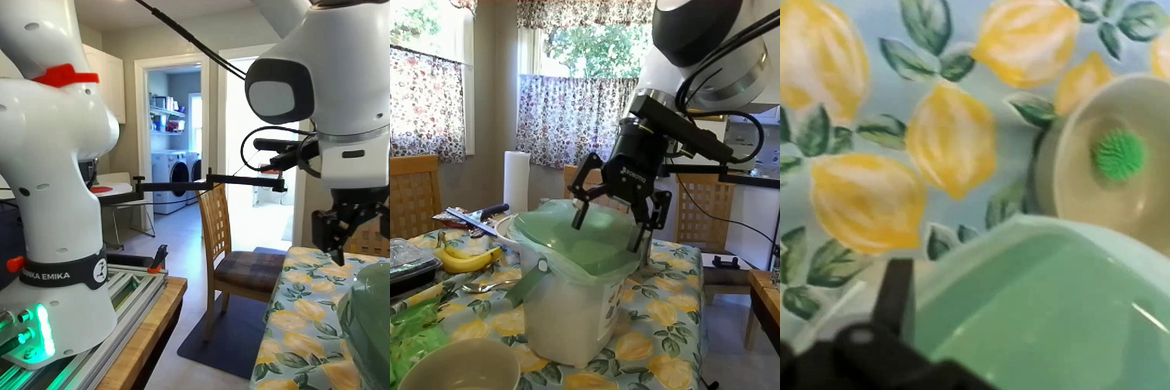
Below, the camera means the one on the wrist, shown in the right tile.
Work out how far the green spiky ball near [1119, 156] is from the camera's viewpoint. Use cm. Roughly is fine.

Along the camera's viewing axis, the green spiky ball near [1119, 156] is 43 centimetres out.

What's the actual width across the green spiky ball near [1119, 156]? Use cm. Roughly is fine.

In reality, the green spiky ball near [1119, 156] is 4 centimetres wide.

